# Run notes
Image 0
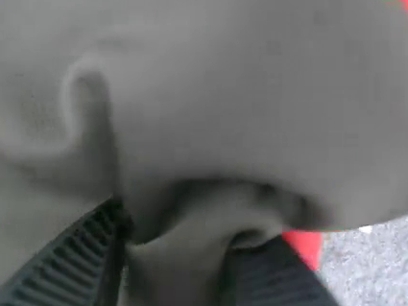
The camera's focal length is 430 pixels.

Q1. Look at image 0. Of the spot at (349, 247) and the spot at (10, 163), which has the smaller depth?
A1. Should be the spot at (10, 163).

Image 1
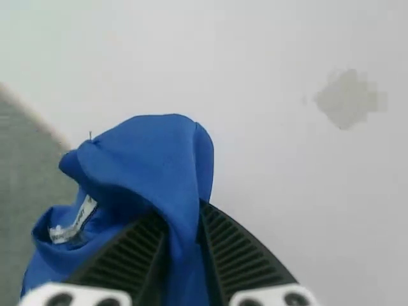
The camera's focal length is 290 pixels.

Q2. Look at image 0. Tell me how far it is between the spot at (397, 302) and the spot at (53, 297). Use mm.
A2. Somewhere around 193 millimeters.

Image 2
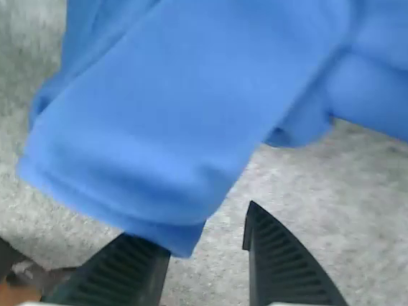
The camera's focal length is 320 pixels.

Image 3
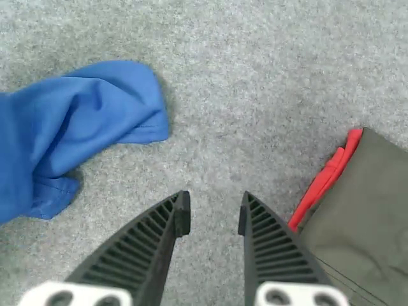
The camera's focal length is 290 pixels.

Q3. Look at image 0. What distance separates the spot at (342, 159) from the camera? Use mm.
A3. It's about 105 millimeters away.

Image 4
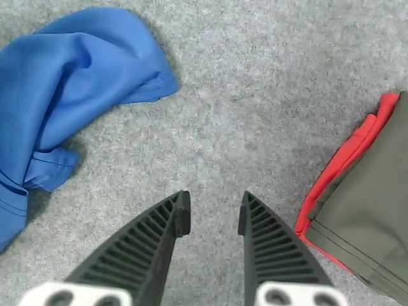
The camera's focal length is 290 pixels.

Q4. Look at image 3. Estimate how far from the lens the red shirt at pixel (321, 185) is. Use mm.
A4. 317 millimeters.

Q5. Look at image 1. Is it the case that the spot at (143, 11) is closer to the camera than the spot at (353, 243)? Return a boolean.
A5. false

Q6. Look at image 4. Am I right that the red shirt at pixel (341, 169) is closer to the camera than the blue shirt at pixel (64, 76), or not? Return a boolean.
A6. false

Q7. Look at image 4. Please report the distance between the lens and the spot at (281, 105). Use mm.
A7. I'd estimate 295 millimeters.

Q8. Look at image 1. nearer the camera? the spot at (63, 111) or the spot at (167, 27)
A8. The spot at (167, 27) is nearer the lens.

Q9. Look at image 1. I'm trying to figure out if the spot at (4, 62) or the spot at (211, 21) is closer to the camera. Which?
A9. the spot at (211, 21)

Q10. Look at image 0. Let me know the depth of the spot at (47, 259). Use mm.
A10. 96 millimeters or so.

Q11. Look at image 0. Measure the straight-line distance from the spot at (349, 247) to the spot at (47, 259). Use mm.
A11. Roughly 156 millimeters in a straight line.

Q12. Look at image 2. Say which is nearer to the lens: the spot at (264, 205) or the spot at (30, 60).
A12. The spot at (30, 60) is closest.

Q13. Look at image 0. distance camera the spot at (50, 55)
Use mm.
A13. Roughly 132 millimeters from the viewpoint.

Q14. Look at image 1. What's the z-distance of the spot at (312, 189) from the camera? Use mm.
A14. About 400 millimeters.

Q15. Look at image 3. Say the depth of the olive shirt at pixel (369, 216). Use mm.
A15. Approximately 298 millimeters.

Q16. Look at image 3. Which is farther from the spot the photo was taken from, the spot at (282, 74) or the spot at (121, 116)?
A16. The spot at (282, 74).

